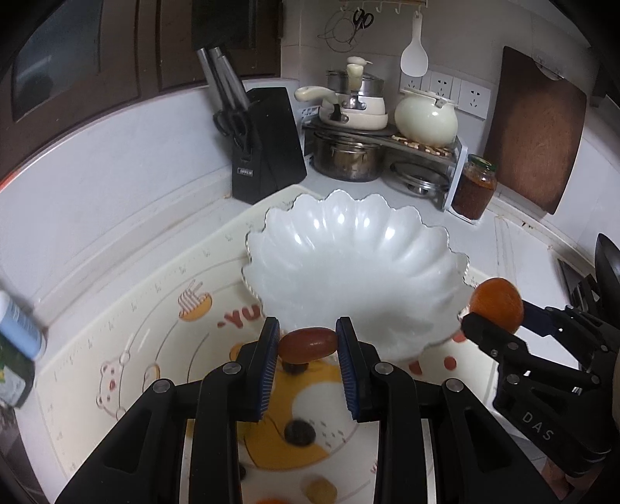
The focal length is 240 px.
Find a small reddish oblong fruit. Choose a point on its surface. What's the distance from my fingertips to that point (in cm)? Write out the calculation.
Where the fingertips would meet: at (306, 325), depth ≈ 13.1 cm
Small reddish oblong fruit: at (304, 345), depth ≈ 11.2 cm
Forward = object depth - fingertip depth = 11.2 - 13.1 = -1.9 cm
Right of the fingertips ≈ -0.1 cm
Down from the fingertips ≈ 0.6 cm
Straight-line distance = sqrt(forward^2 + right^2 + down^2) = sqrt((-1.9)^2 + (-0.1)^2 + 0.6^2) = 2.0 cm
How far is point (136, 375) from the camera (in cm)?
21.0
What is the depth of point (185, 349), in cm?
24.5
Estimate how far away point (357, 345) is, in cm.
9.2
